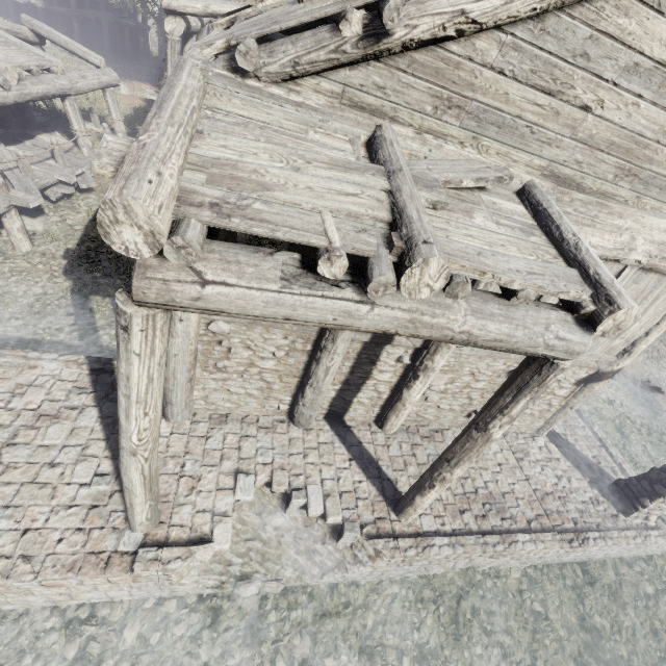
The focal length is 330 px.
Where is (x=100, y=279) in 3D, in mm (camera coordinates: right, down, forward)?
(-7055, -1626, 10102)

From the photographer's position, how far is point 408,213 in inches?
118

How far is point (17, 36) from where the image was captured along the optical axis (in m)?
11.1

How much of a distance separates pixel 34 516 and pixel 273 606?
4.18m

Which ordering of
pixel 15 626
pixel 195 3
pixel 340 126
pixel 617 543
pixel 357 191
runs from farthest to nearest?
pixel 195 3
pixel 617 543
pixel 15 626
pixel 340 126
pixel 357 191

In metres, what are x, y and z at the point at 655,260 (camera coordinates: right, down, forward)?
(5.50, -1.24, 5.69)

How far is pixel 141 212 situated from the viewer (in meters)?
2.12

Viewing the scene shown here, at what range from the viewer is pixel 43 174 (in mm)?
10367

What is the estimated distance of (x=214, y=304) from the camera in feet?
8.52

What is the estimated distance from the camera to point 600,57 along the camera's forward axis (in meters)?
3.68

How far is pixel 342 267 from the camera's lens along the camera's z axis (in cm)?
272

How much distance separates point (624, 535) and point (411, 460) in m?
5.31

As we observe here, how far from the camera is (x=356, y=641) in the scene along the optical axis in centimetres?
598

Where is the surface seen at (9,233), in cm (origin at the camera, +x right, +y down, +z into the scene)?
(-924, -284, 952)

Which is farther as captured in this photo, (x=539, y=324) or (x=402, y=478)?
(x=402, y=478)

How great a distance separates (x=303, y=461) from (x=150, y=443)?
3.63 meters

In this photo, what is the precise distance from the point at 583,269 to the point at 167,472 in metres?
6.98

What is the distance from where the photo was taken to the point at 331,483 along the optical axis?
6734 mm

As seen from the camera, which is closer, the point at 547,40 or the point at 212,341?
the point at 547,40

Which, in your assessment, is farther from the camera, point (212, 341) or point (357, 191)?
point (212, 341)

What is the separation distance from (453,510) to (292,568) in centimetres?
348

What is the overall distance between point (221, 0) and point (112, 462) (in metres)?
12.4

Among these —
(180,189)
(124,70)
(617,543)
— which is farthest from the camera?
(124,70)
